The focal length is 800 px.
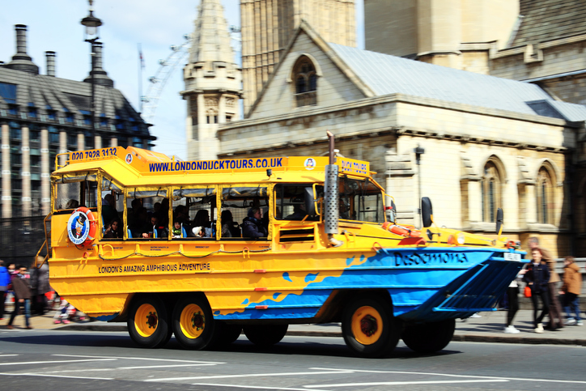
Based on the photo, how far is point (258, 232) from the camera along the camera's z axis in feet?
43.4

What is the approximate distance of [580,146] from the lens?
3859 centimetres

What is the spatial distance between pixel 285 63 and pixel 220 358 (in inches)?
1055

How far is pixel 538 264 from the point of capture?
1634 centimetres

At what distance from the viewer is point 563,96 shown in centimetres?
4553

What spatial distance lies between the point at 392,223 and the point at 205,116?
51082 millimetres

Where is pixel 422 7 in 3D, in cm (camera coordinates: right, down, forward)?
(806, -1173, 5009)

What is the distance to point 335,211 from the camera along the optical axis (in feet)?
40.9

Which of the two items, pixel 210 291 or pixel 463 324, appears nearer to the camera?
pixel 210 291

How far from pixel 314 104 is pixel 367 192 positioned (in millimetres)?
23340

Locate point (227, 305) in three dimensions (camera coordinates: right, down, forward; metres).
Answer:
(-1.09, 1.84, 13.44)

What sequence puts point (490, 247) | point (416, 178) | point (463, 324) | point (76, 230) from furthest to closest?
point (416, 178) > point (463, 324) > point (76, 230) > point (490, 247)

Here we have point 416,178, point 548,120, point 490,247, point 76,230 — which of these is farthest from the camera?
point 548,120

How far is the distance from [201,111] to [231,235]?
5029 centimetres

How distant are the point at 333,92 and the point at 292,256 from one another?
23.4 meters

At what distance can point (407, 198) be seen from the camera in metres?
30.7

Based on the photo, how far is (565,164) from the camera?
38.6 meters

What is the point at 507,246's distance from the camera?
12414 mm

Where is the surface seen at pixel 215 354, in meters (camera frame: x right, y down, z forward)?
(-1.28, 2.64, 13.30)

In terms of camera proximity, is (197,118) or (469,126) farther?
(197,118)

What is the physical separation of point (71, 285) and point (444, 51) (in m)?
38.1

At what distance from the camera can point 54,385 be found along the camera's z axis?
32.4ft

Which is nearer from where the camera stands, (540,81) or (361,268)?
(361,268)
